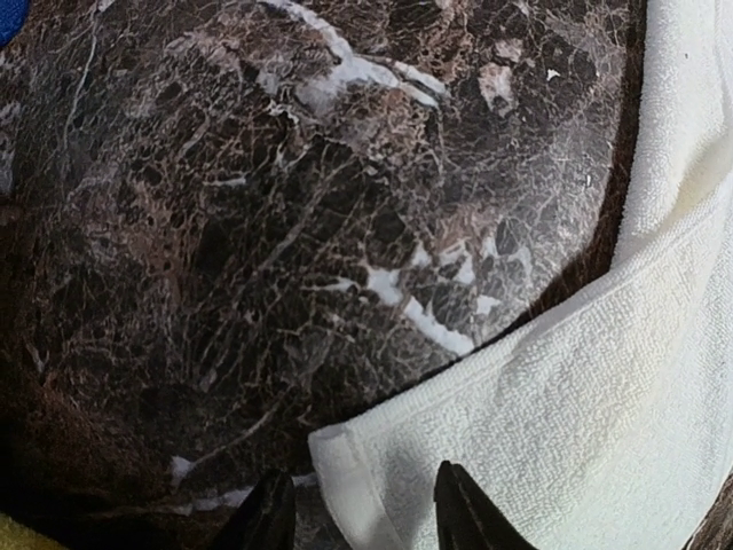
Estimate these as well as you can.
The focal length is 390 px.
What direction, left or right, puts the gripper in line with the cream-white cloth towel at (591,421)? In the photo, the cream-white cloth towel is found to the right of the gripper.
Along the gripper's pointing direction, would the cream-white cloth towel lie beyond a 4 cm advance? Answer yes or no. no
